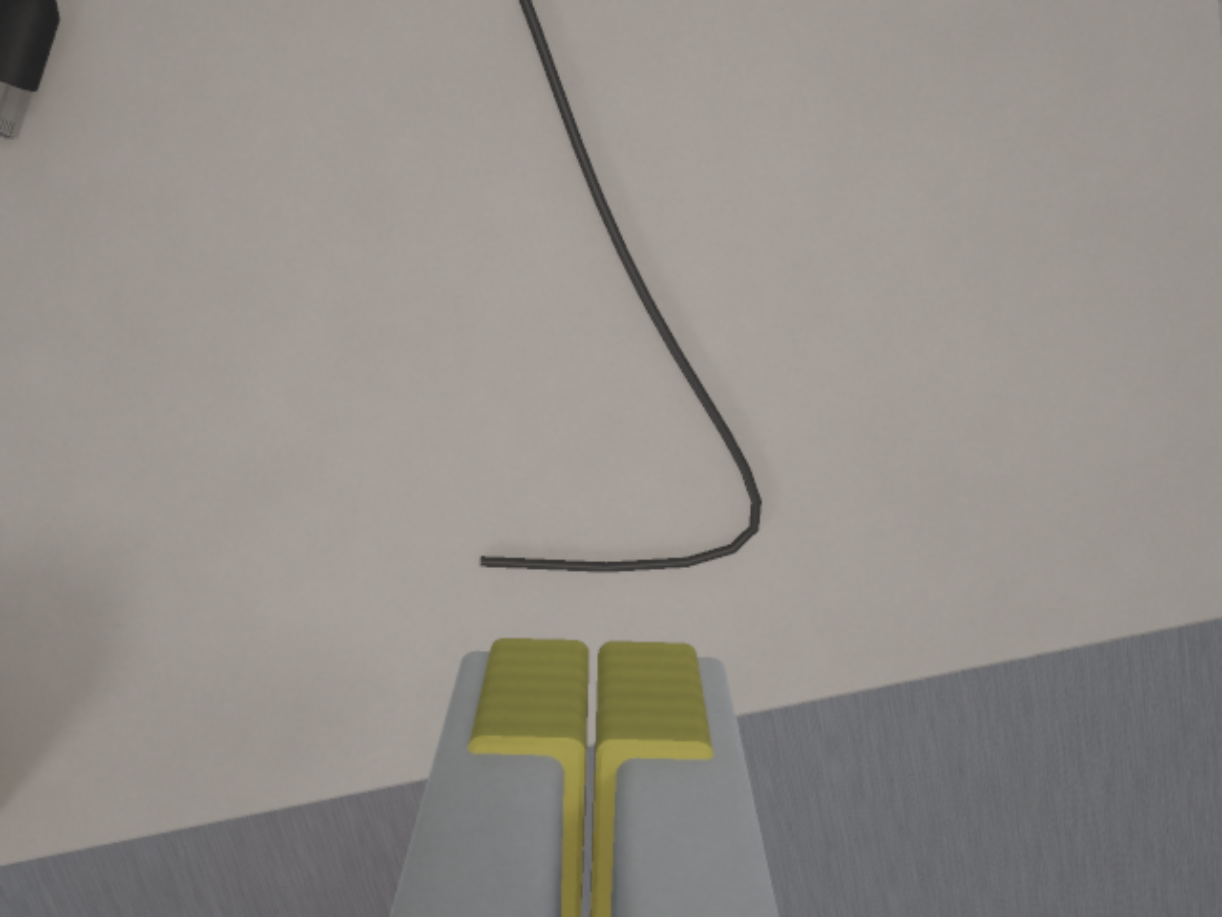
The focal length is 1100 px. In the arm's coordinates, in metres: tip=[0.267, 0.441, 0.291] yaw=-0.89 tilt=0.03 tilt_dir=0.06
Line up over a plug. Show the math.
Plug: pixel (23, 56)
Spot straight below the gripper: (587, 361)
Error right in the image ≈ -0.160 m
Error up in the image ≈ 0.084 m
Image right, in the arm's axes = (cos(yaw), sin(yaw)) = (cos(-0.89), sin(-0.89)) = (0.629, -0.777)
Image up, in the arm's axes = (-sin(yaw), cos(yaw)) = (0.777, 0.629)
Move = error right · image right + error up · image up = -0.160 · (0.629, -0.777) + 0.084 · (0.777, 0.629) = (-0.035, 0.177) m
New position = tip + move = (0.267, 0.441) + (-0.035, 0.177) = (0.232, 0.618) m
Length of the move = √((-0.035)² + 0.177²) = 0.180 m
Already lined up (within 0.02 m)? 0.180 ≥ 0.02, so no
